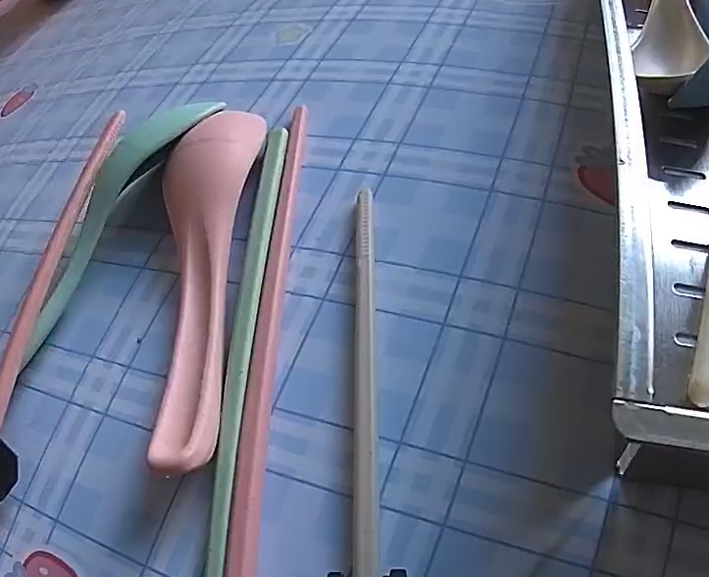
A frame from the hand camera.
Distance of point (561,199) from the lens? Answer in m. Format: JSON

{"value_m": 0.175}

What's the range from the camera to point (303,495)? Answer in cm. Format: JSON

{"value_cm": 13.7}

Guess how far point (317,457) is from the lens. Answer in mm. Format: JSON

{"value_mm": 142}

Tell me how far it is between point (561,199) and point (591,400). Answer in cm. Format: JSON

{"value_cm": 6.7}

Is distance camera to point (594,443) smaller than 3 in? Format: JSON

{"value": false}

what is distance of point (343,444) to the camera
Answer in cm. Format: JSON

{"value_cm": 14.3}

